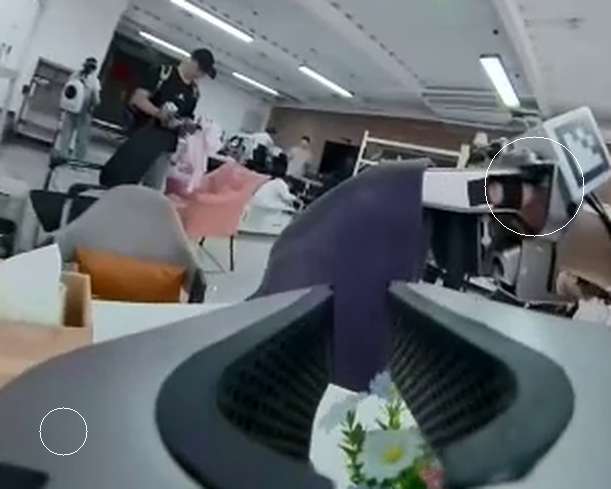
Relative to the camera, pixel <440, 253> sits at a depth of 25cm.
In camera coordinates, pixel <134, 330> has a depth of 44cm.
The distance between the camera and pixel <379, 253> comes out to 19cm.
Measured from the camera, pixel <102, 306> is 46cm away.
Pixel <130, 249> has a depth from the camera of 105cm.
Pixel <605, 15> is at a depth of 125cm.
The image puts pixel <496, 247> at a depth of 23cm.
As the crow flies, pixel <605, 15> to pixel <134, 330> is 328cm.
